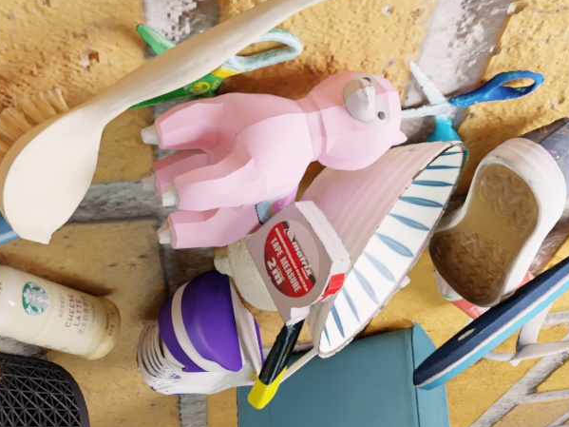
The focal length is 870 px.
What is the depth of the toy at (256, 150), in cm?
53.7
